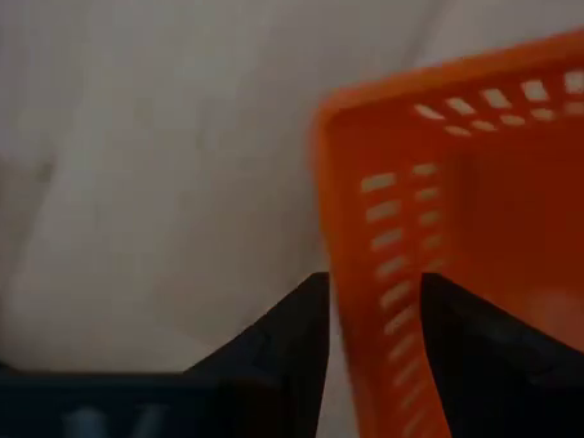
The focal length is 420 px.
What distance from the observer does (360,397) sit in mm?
91

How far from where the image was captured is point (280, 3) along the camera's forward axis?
13.1 centimetres

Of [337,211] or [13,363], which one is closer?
[337,211]

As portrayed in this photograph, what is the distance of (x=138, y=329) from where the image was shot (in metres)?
0.158

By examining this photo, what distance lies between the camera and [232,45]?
0.446 ft

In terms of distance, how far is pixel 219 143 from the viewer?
14.2 centimetres

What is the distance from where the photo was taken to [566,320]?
12.9 centimetres

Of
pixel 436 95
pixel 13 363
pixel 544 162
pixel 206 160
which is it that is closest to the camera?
pixel 436 95

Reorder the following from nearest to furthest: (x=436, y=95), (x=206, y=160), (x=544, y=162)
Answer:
(x=436, y=95) < (x=544, y=162) < (x=206, y=160)

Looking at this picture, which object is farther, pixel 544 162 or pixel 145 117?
pixel 145 117

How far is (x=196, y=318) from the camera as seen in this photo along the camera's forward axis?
0.154 m

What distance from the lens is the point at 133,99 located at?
5.66 inches

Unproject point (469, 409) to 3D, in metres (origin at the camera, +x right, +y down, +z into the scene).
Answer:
(0.032, 0.035, 0.072)

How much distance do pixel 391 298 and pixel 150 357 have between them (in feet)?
0.328

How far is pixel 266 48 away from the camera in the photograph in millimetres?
134

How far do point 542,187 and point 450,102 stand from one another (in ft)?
0.191

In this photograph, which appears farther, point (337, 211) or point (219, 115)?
point (219, 115)

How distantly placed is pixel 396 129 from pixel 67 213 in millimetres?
117

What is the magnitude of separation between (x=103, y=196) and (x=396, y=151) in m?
0.101

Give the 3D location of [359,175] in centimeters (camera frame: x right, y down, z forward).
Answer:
(1.6, -1.0, 9.5)

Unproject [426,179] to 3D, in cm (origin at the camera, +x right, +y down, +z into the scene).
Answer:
(4.1, -1.2, 12.3)

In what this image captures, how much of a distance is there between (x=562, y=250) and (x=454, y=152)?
0.157 ft

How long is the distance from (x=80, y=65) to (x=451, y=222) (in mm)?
132
